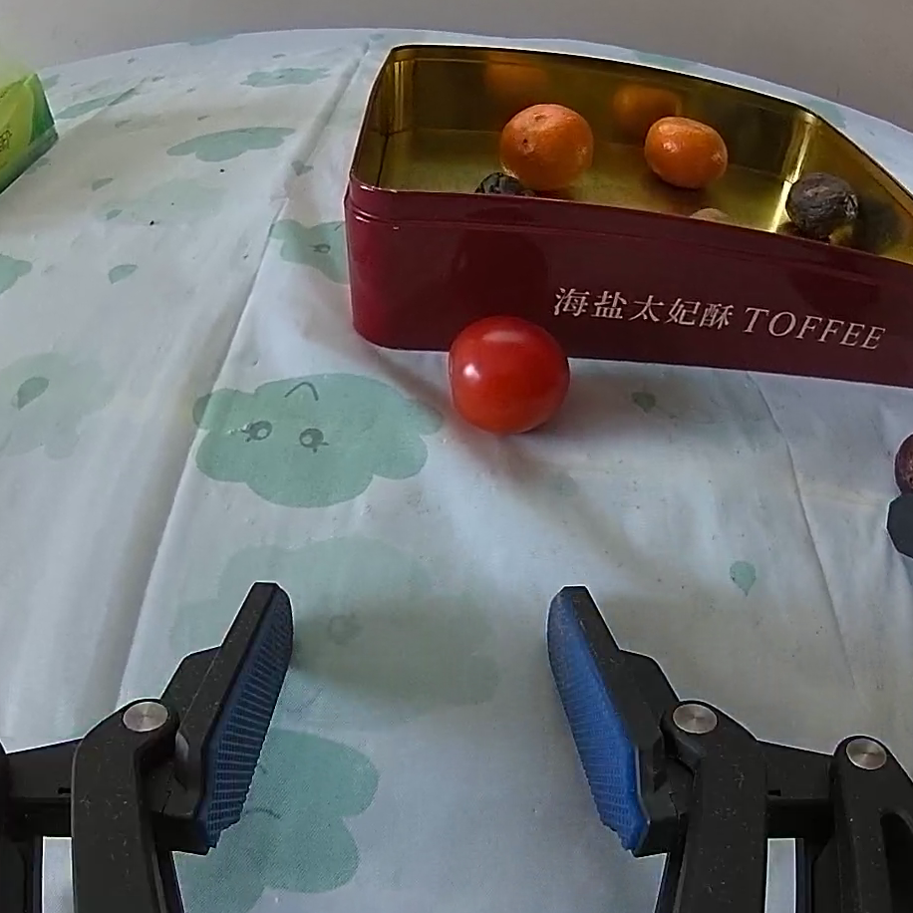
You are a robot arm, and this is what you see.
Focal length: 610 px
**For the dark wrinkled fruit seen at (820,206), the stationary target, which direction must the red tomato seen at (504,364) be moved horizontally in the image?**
Right

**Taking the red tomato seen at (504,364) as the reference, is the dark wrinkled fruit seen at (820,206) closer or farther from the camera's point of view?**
Farther

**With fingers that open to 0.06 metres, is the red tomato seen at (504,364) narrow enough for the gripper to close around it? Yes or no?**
Yes

